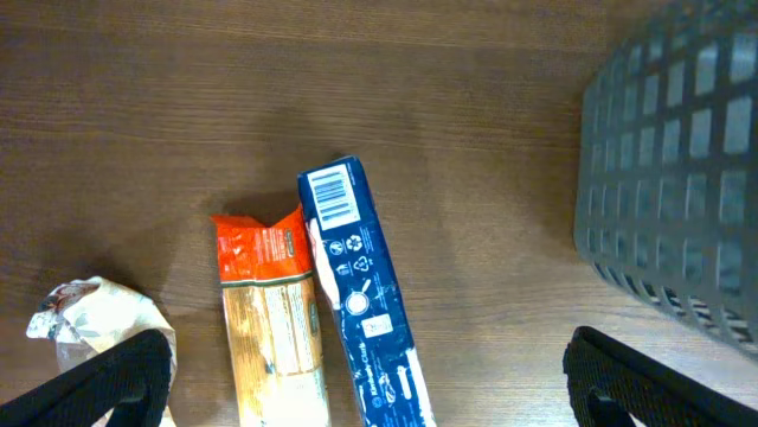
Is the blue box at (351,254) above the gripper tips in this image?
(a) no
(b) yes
(b)
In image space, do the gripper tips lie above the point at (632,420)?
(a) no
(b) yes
(b)
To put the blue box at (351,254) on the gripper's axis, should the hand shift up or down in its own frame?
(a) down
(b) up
(a)
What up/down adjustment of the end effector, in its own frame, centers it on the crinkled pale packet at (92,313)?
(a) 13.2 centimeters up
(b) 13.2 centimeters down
(b)
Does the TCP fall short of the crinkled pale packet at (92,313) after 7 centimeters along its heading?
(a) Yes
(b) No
(a)
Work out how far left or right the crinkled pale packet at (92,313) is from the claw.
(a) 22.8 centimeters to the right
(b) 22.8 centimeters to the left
(b)
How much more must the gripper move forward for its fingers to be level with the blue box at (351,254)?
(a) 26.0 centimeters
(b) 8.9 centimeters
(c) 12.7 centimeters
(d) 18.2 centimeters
(d)
